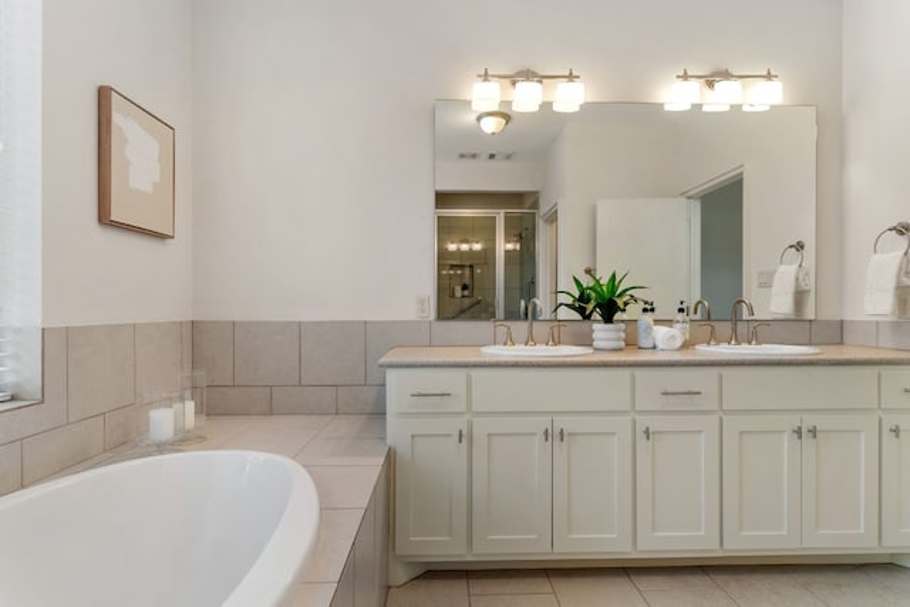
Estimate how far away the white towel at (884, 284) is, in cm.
215.2
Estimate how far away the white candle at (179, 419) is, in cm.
188.4
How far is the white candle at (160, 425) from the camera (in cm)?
175.4
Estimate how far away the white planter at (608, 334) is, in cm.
229.1
